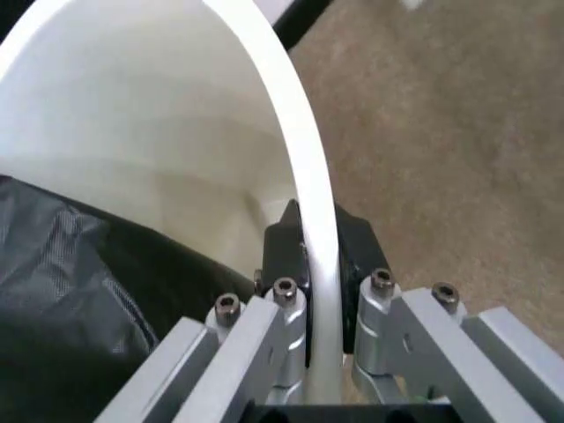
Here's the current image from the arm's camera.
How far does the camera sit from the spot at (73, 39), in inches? 6.4
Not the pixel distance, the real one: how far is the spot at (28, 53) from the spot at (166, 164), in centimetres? 8.9
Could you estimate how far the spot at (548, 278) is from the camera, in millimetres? 308
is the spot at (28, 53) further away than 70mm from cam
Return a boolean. True
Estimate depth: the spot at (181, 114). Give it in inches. 7.7
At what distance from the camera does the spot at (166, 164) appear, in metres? 0.218
